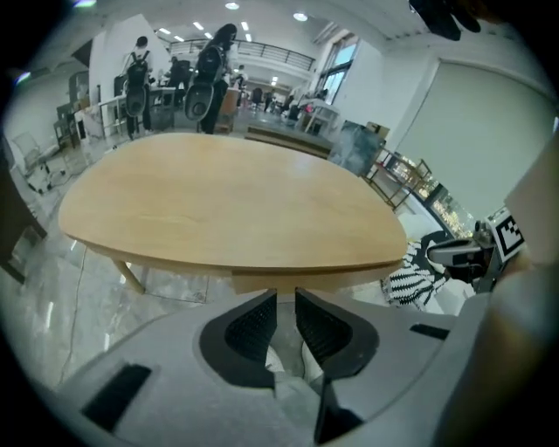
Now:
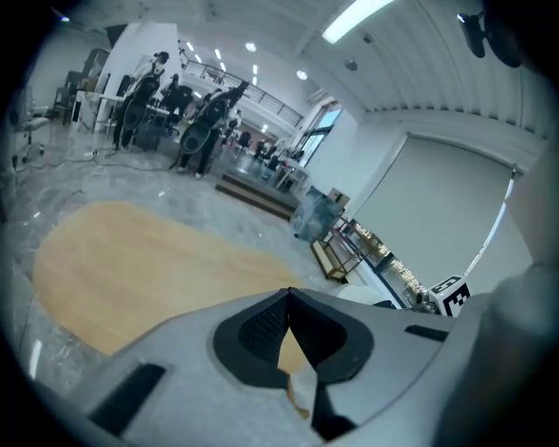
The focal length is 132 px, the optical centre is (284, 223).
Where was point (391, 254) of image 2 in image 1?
[441, 185]
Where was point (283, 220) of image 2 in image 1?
[321, 160]
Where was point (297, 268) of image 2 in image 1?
hidden
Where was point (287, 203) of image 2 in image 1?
[321, 145]
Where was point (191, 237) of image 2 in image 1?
[250, 143]
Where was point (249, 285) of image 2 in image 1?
[327, 177]
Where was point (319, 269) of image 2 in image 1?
hidden
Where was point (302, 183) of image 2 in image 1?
[332, 123]
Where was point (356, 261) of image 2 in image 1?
[405, 193]
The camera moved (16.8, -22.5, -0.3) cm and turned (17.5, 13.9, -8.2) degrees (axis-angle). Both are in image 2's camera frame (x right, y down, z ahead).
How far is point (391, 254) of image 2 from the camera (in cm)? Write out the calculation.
In image 1: (441, 185)
Lens distortion: too large to triangulate
Estimated depth ≈ 147.0 cm
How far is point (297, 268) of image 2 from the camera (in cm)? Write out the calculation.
In image 1: hidden, so can't triangulate
Estimated depth ≈ 145.3 cm
